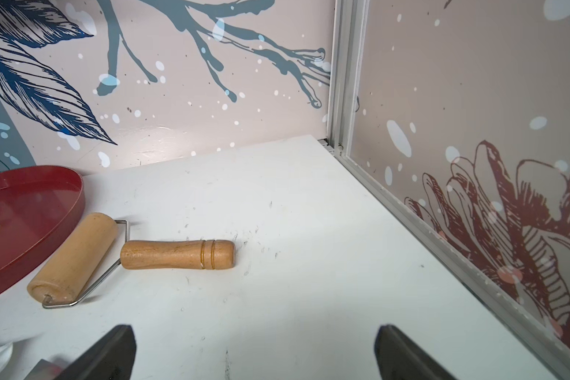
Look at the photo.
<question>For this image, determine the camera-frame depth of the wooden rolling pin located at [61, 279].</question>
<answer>227 mm.</answer>
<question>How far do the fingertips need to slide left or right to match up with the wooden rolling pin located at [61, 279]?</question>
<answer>Left 180 mm.</answer>
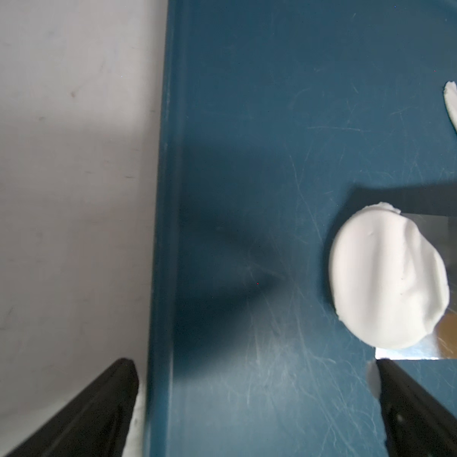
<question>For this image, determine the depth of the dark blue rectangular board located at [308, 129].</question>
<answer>133 mm.</answer>
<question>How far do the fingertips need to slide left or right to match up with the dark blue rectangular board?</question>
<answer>Right 27 mm.</answer>
